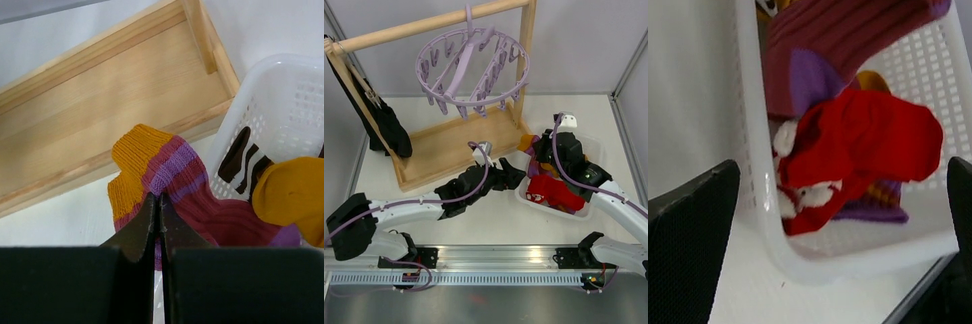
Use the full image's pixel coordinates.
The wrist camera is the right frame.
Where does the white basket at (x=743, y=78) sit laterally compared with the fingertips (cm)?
5.6 cm to the left
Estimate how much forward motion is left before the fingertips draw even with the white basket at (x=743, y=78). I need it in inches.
3.2 in
